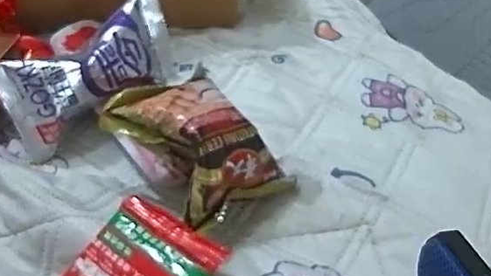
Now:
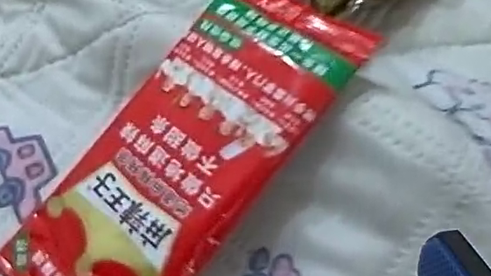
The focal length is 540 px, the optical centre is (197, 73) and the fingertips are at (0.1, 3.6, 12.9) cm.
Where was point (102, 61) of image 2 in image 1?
[36, 245]
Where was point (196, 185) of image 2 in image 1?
out of view
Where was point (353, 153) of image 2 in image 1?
out of view
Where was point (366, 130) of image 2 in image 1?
out of view
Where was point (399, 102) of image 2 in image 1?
out of view
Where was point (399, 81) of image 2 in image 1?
[250, 274]
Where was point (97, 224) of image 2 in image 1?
out of view
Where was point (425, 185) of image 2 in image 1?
out of view
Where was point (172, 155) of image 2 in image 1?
out of view
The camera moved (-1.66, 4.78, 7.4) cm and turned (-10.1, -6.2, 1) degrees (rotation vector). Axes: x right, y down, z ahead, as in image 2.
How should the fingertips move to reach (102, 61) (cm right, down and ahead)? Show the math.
Same point in image 1: (36, 245)
Lens distortion: too large to triangulate
Estimated depth ≈ 21.0 cm
Right of the camera = (x - centre x) · depth / focal length = (102 - 197) · 21.0 / 540 = -3.7 cm
Down from the camera = (y - centre y) · depth / focal length = (61 - 73) · 21.0 / 540 = -0.5 cm
From the fingertips = (right, down, depth) - fingertips = (-3.7, -0.5, 21.0) - (0.1, 3.6, 12.9) = (-3.8, -4.1, 8.1) cm
If I closed now, would that point be between the fingertips? no
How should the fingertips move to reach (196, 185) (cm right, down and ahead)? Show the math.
Same point in image 1: out of view, so can't triangulate
Estimated depth ≈ 15.3 cm
Right of the camera = (x - centre x) · depth / focal length = (196 - 197) · 15.3 / 540 = 0.0 cm
Down from the camera = (y - centre y) · depth / focal length = (185 - 73) · 15.3 / 540 = 3.2 cm
From the fingertips = (right, down, depth) - fingertips = (0.0, 3.2, 15.3) - (0.1, 3.6, 12.9) = (-0.1, -0.4, 2.4) cm
If I closed now, would that point be between the fingertips? no
